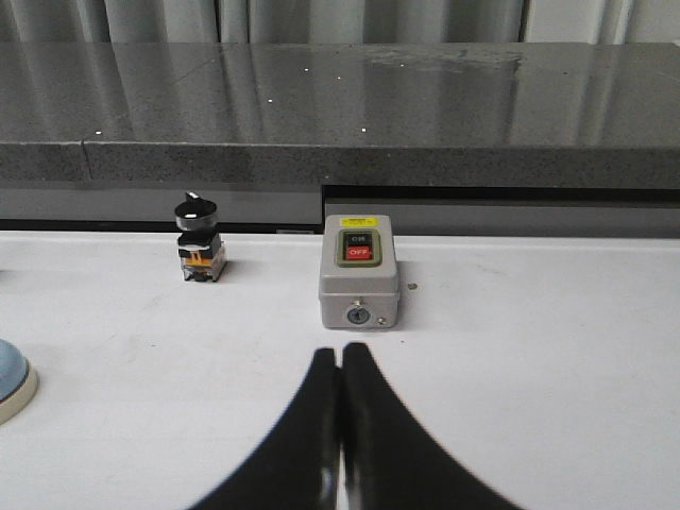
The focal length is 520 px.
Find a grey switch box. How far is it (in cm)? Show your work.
Position in the image: (359, 275)
Opposite edges: (320, 271), (397, 271)
Size in the image = 397 - 320 = 77 px
True size: about 5.6 cm
Depth = focal length * true size / size in the image = 520 * 5.6 / 77 = 37.8 cm
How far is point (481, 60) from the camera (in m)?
0.84
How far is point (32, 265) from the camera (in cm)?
48.3
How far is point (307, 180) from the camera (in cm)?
49.4
